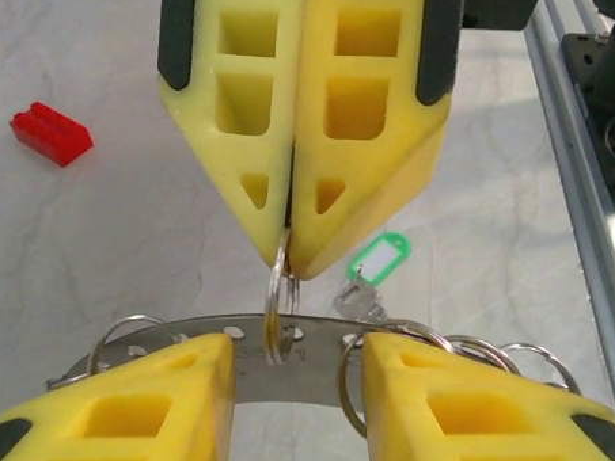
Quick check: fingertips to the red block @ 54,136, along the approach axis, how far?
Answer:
about 12.4 in
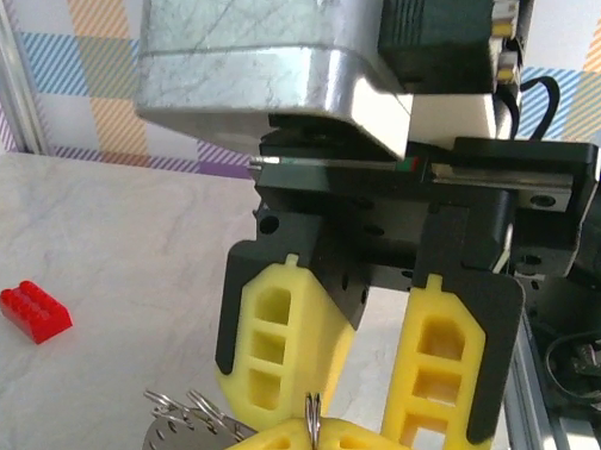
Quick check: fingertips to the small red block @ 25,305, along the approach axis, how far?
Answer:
about 10.7 in
